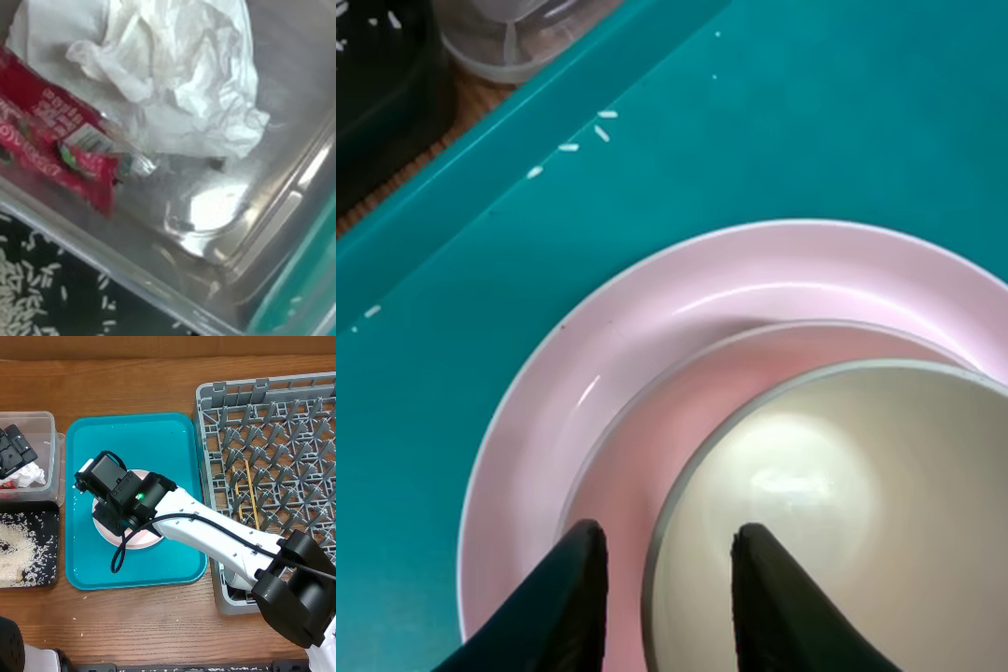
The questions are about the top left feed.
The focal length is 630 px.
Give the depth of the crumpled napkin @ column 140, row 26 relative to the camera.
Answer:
The range from the camera to the crumpled napkin @ column 140, row 26 is 0.257 m.
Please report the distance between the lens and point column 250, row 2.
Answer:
In this image, the depth of point column 250, row 2 is roughly 0.293 m.
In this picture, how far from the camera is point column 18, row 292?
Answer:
The distance from the camera to point column 18, row 292 is 0.289 m.
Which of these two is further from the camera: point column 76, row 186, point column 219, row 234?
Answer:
Between point column 76, row 186 and point column 219, row 234, the one lying at greater depth is point column 219, row 234.
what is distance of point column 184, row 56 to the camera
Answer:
The camera is separated from point column 184, row 56 by 0.251 m.
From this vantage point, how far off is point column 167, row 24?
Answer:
The camera sees point column 167, row 24 at a depth of 0.252 m.
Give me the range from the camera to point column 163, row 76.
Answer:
The scene depth at point column 163, row 76 is 0.252 m.
